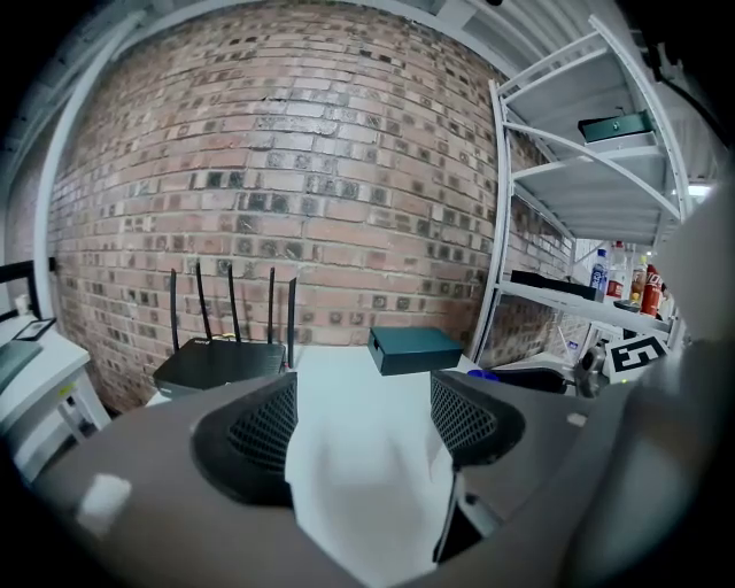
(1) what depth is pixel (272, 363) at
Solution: Roughly 12.3 inches.
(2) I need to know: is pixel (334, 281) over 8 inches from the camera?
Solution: Yes.
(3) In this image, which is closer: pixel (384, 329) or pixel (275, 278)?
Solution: Pixel (275, 278) is nearer the lens.
